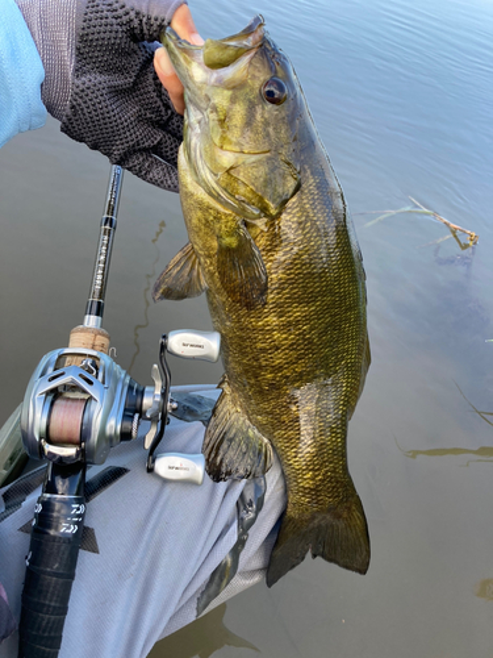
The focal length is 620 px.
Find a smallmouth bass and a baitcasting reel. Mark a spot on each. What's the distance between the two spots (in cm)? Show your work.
Smallmouth bass: at (272, 288), depth ~ 37.1 cm
Baitcasting reel: at (105, 405), depth ~ 33.3 cm
Difference in the image plane ~ 11.3 cm
Depth difference = 37.1 - 33.3 = 3.8 cm
Total distance = sqrt(difference in the image plane**2 + depth difference**2) = sqrt(11.3**2 + 3.8**2) = 11.9 cm
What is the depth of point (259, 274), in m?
0.366
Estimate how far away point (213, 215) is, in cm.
36.9
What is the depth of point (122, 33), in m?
0.385
